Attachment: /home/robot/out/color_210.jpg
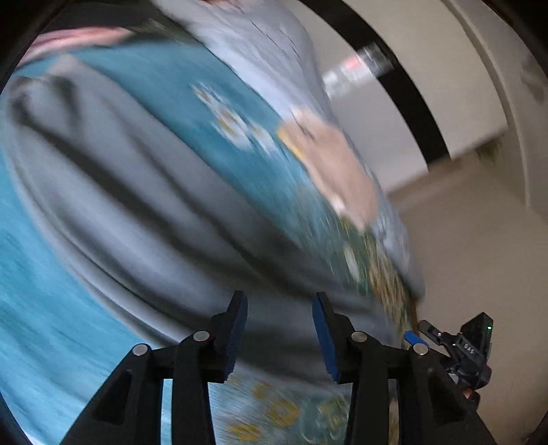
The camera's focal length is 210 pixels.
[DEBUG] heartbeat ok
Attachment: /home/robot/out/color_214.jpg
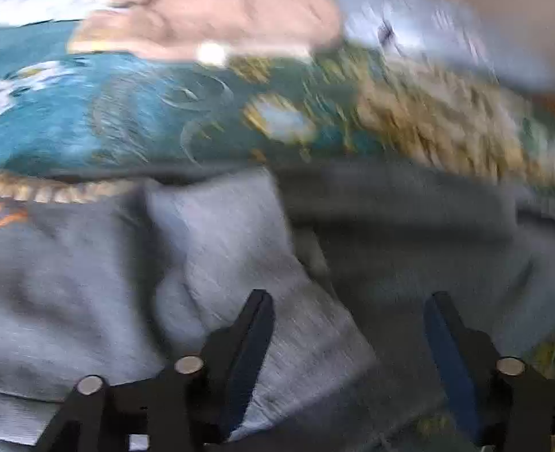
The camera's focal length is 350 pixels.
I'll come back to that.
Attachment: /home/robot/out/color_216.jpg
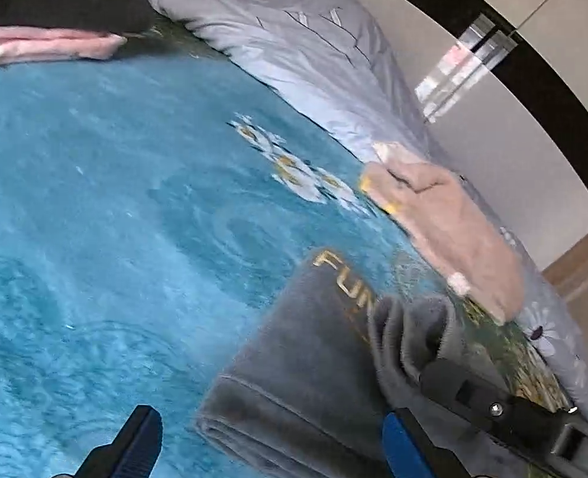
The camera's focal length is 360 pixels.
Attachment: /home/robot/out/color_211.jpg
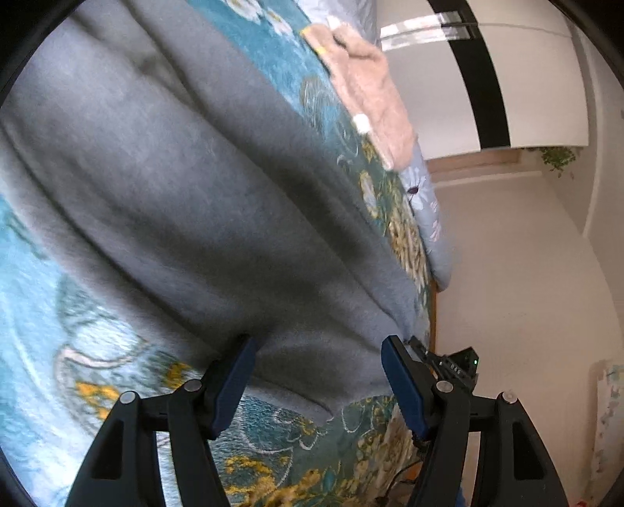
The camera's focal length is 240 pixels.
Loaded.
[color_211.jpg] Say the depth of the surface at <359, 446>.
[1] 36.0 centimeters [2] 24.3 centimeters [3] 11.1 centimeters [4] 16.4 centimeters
2

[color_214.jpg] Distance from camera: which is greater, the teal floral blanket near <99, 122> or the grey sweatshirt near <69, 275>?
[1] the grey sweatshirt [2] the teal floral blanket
2

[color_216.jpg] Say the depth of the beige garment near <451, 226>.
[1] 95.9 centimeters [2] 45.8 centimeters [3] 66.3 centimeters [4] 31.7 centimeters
3

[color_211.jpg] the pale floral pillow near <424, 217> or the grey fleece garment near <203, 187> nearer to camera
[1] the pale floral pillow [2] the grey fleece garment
2

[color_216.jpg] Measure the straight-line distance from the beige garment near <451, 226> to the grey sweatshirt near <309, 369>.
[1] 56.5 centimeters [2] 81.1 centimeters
1

